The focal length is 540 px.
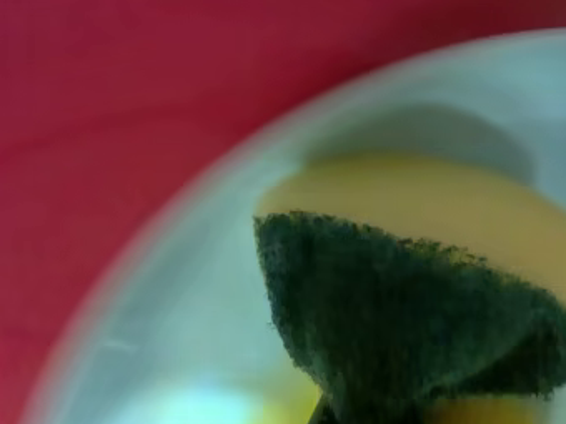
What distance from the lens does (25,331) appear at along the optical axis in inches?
4.21

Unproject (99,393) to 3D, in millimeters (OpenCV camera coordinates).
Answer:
(-34, 34, 108)

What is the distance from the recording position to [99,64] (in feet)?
0.323

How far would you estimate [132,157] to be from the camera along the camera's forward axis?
101 millimetres

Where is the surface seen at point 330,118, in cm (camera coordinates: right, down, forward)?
(0.9, -1.7, 9.8)

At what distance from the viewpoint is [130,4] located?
0.317 ft

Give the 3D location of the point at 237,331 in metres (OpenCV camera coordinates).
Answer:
(-0.008, 0.023, 0.105)

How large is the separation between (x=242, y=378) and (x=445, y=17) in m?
0.077

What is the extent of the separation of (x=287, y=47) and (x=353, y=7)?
0.045ft

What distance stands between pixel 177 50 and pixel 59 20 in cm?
1.9

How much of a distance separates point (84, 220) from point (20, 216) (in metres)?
0.011

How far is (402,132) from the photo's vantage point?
97 millimetres

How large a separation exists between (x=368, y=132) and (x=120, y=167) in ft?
0.145

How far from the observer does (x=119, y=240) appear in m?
0.103

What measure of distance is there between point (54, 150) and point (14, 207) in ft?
0.041

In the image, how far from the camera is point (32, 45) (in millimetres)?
98

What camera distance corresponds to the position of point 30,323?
107 mm

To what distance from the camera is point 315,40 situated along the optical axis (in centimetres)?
9.6
